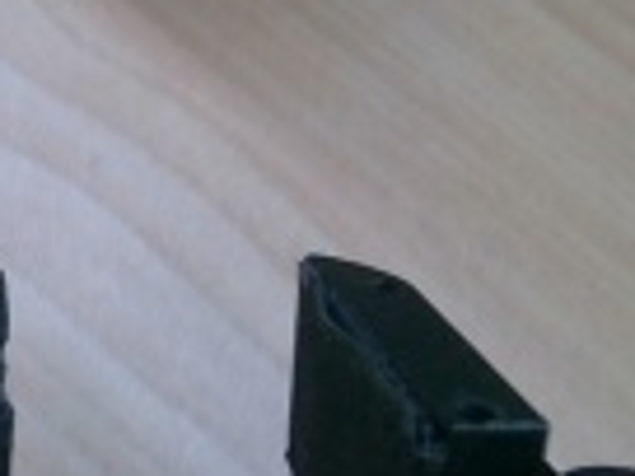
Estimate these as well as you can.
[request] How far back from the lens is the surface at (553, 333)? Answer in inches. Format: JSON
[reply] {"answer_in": 7.2}
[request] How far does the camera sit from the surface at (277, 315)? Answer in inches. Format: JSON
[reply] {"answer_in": 6.6}
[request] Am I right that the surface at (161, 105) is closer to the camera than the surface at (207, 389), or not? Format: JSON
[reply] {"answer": false}
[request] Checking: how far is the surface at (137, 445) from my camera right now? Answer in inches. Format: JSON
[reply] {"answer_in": 5.9}
